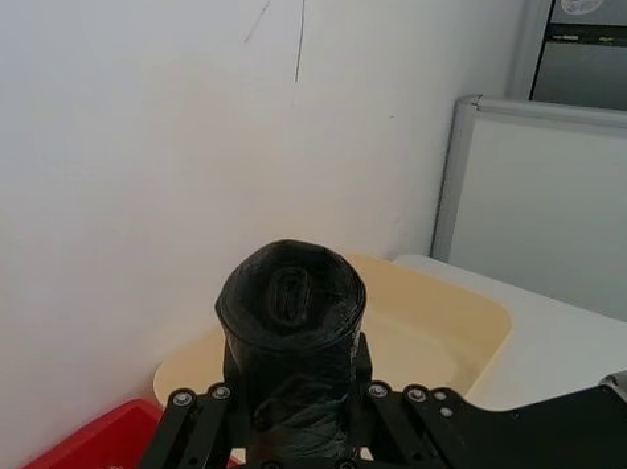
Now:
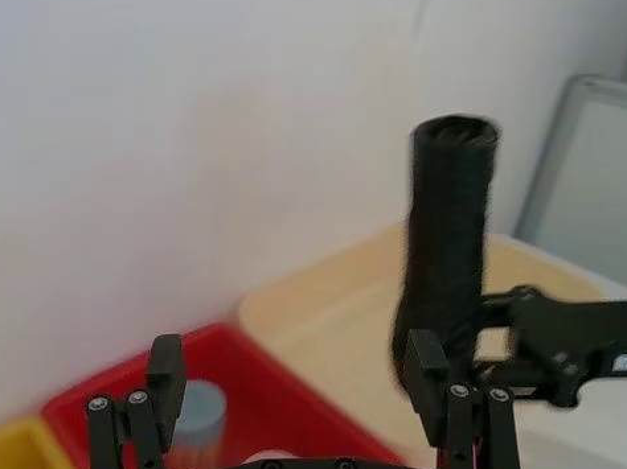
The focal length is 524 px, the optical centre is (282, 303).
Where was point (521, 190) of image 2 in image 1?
[430, 208]
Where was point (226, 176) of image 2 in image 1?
[117, 252]
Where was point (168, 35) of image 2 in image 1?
[26, 123]
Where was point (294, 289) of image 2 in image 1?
[210, 348]
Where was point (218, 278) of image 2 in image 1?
[126, 353]
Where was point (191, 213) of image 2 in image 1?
[83, 295]
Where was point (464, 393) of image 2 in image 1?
on the gripper
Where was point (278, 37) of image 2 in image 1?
[151, 107]
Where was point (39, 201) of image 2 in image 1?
out of view
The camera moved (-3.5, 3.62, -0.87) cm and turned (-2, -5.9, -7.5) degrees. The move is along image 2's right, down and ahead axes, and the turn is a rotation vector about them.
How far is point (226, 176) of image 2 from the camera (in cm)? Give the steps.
Same point in image 1: (117, 252)
Lens distortion: small
Corrected for the turn = (117, 252) rotated by (2, 5.9, 7.5) degrees = (183, 218)
Parallax in x = 183 - 226 = -43 px
Pixels from centre = 183 - 282 = -99 px
Depth = (focal length × move right - pixels from centre × move ahead) / parallax = (524 × (-3.5) - (-99) × (-0.87)) / (-43) = (-1834 - 86.13) / (-43) = -1920.13 / (-43) = 44.7 cm
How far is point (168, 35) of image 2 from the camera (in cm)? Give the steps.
Same point in image 1: (26, 123)
Lens distortion: small
Corrected for the turn = (26, 123) rotated by (2, 5.9, 7.5) degrees = (112, 83)
Parallax in x = 112 - 168 = -56 px
Pixels from centre = 112 - 282 = -170 px
Depth = (focal length × move right - pixels from centre × move ahead) / parallax = (524 × (-3.5) - (-170) × (-0.87)) / (-56) = (-1834 - 147.9) / (-56) = -1981.9 / (-56) = 35.4 cm
